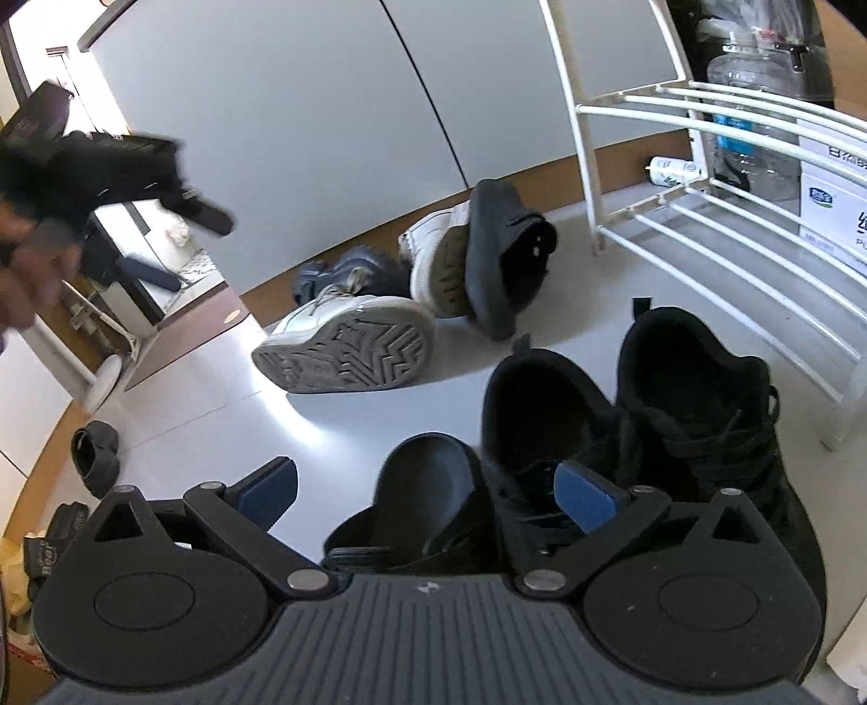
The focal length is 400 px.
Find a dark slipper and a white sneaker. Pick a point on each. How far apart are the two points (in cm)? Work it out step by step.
Dark slipper: at (510, 248), depth: about 47.8 cm
White sneaker: at (344, 341), depth: about 45.1 cm
Gap in the image plane: about 22.9 cm
Depth gap = 47.8 - 45.1 = 2.7 cm
Straight-line distance = sqrt(gap in the image plane^2 + depth gap^2) = sqrt(22.9^2 + 2.7^2) = 23.1 cm
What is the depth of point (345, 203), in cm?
64.4
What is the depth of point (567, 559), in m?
0.062
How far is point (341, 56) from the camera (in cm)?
47.7
